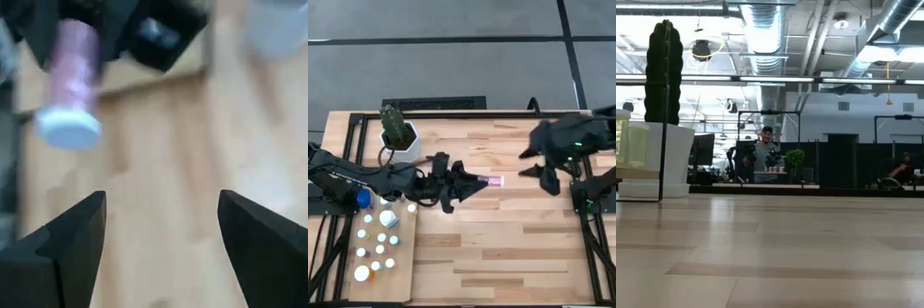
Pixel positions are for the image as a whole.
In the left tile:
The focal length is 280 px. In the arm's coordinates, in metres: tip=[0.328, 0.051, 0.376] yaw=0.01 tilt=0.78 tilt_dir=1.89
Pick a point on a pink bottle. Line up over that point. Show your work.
Pink bottle: at (71, 81)
Going straight down, the gripper lands at: (211, 251)
Gap right in the image ≈ -0.040 m
Gap up in the image ≈ 0.056 m
Image right, in the arm's axes = (cos(yaw), sin(yaw)) = (cos(0.01), sin(0.01)) = (1.000, 0.010)
Image up, in the arm's axes = (-sin(yaw), cos(yaw)) = (-0.010, 1.000)
Move = gap right × image right + gap up × image up = -0.040 × (1.000, 0.010) + 0.056 × (-0.010, 1.000) = (-0.041, 0.056) m
Target = tip + move = (0.328, 0.051) + (-0.041, 0.056) = (0.287, 0.107) m
Length of the move = √((-0.041)² + 0.056²) = 0.069 m
Lined up before moving (within 0.02 m)? 0.069 ≥ 0.02, so no
